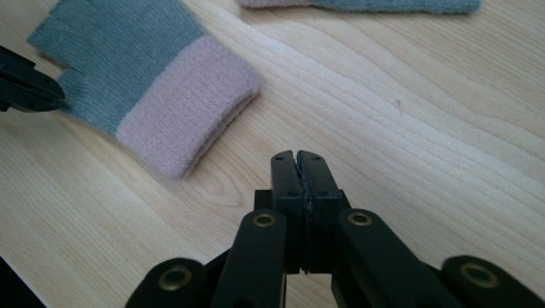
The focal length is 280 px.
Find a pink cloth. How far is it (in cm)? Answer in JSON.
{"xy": [203, 90], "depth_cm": 16.1}
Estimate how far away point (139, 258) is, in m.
0.162
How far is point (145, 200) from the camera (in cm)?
16.8
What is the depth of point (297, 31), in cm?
17.9
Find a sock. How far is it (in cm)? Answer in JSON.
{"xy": [156, 84], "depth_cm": 16.6}
